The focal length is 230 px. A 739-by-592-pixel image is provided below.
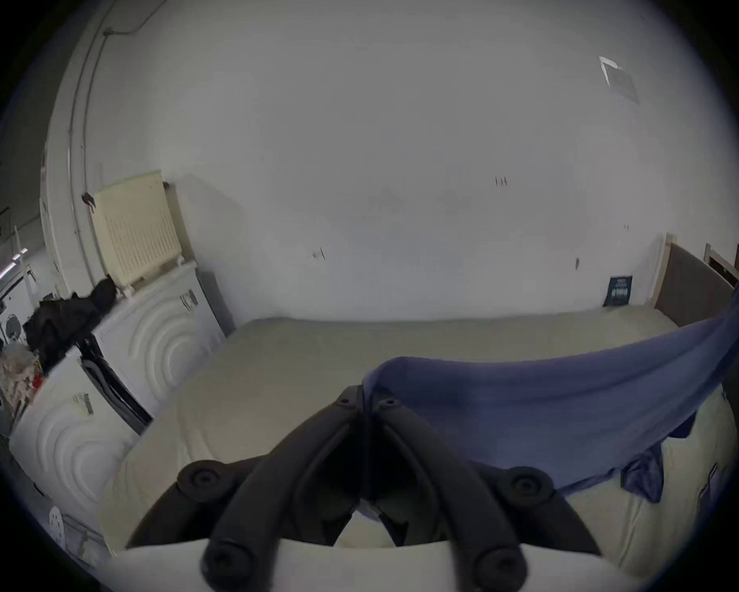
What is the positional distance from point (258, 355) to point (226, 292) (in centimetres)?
49.7

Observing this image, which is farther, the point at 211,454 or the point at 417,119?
the point at 417,119

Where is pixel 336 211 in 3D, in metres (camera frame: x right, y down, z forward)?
(-0.110, -0.281, 0.722)

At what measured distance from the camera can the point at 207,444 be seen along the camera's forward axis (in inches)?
15.97

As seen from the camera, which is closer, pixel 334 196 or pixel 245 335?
pixel 334 196

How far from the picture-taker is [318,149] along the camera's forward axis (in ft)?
2.061

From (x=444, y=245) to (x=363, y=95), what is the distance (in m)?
0.546

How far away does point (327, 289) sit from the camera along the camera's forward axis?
0.876 meters

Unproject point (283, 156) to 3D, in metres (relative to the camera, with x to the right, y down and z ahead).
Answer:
(-0.298, -0.481, 0.655)

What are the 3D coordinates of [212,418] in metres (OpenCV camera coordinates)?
(-0.441, 0.347, 0.483)

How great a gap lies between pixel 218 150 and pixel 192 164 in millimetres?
191

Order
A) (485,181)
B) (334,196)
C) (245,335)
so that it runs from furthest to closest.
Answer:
1. (245,335)
2. (334,196)
3. (485,181)

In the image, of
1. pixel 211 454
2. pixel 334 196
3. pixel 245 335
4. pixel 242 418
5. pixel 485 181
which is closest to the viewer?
pixel 211 454

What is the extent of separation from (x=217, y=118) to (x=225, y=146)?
0.477 ft

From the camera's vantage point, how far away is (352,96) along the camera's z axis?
1.713 feet

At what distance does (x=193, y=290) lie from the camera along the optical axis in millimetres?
831

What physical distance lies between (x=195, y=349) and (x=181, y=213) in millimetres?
685

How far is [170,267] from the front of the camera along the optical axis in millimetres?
808

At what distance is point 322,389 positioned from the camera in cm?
57.2

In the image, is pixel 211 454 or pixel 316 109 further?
pixel 316 109

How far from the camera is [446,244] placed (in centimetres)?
69.9

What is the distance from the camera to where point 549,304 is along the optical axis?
70.0 centimetres

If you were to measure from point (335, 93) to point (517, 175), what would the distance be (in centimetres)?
61.9
